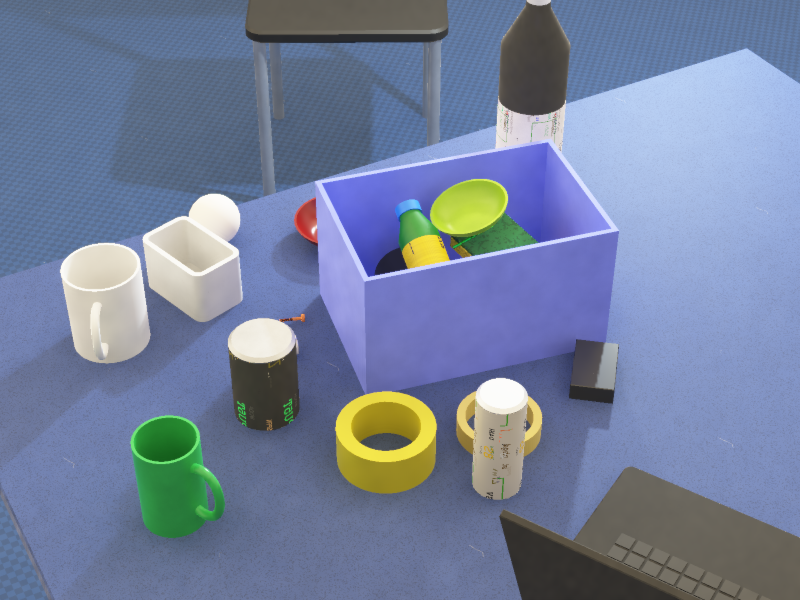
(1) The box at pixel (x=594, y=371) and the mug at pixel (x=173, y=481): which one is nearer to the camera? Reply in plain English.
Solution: That's the mug.
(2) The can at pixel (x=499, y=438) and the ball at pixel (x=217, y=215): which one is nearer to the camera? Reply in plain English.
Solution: That's the can.
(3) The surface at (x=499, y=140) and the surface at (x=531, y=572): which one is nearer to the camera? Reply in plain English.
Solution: That's the surface at (x=531, y=572).
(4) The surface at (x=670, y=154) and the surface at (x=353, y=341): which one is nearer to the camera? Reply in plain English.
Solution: That's the surface at (x=353, y=341).
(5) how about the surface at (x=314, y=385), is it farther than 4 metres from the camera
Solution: no
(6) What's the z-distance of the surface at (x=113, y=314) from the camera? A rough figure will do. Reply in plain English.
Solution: Roughly 1.7 metres.
